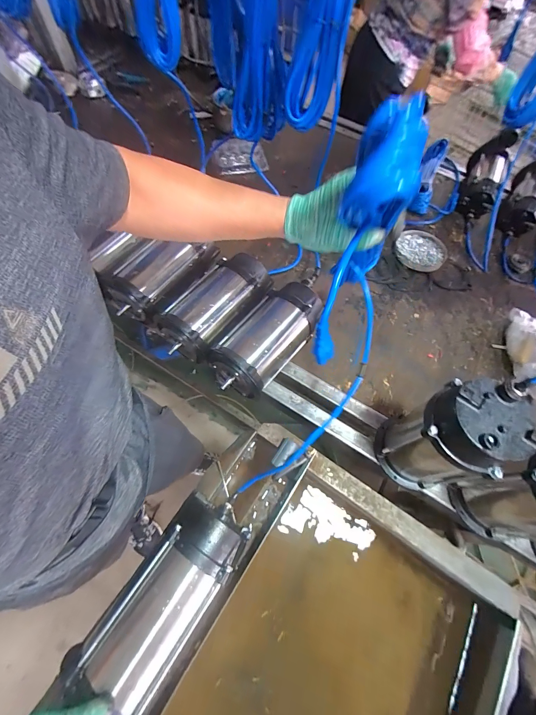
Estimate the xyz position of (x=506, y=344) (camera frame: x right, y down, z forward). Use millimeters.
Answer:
(576, -32, 714)

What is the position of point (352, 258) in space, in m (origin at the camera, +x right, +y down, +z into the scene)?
(0.128, -0.149, 0.446)

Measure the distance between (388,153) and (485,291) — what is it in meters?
0.747

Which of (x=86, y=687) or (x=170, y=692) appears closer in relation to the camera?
(x=86, y=687)

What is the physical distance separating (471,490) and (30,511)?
2.209 ft

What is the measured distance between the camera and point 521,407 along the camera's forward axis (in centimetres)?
39.4

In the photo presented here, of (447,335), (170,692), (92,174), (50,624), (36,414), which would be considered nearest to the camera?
(36,414)

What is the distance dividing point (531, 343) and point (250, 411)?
1.046m

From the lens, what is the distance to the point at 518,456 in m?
0.363

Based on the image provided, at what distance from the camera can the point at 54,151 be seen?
255 millimetres

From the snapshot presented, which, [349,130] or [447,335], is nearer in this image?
[447,335]

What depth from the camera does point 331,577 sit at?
666mm

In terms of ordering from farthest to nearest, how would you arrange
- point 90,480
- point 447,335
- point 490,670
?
1. point 447,335
2. point 490,670
3. point 90,480

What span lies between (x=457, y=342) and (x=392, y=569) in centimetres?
54.4

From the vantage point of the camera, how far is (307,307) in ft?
1.980

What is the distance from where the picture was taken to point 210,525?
1.443 ft

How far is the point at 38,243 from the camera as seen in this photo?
0.237 meters

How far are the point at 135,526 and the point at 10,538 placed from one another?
99.5cm

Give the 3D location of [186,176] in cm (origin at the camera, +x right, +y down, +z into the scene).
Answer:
(-10.2, -22.8, 37.2)

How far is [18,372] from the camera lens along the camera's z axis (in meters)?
0.217

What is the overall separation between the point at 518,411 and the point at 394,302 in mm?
441

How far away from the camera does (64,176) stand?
0.268 metres

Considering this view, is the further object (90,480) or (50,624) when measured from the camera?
(50,624)
